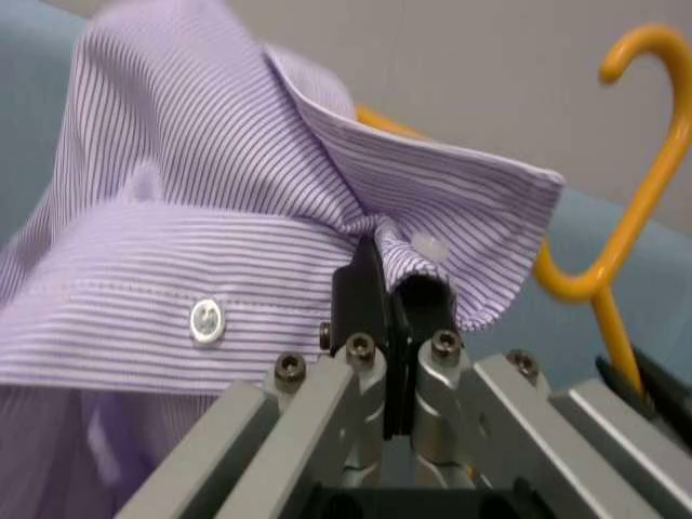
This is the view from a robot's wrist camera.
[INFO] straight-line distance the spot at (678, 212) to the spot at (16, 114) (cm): 112.3
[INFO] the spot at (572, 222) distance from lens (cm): 51.1
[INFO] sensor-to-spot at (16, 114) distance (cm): 57.2
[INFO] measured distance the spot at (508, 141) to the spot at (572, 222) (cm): 15.9
